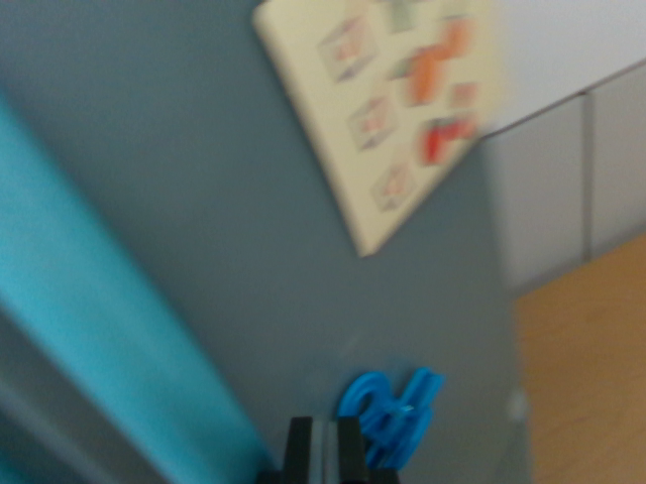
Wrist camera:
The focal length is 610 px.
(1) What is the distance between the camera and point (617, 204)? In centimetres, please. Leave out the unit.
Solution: 62.4
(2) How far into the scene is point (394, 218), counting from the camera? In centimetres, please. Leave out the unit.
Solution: 18.1
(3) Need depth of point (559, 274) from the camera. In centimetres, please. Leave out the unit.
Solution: 64.9
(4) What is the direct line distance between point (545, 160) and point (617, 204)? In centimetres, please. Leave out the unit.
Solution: 12.0
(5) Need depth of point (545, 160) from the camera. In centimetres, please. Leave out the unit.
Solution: 55.8
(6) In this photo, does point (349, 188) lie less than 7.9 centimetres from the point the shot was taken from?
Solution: No
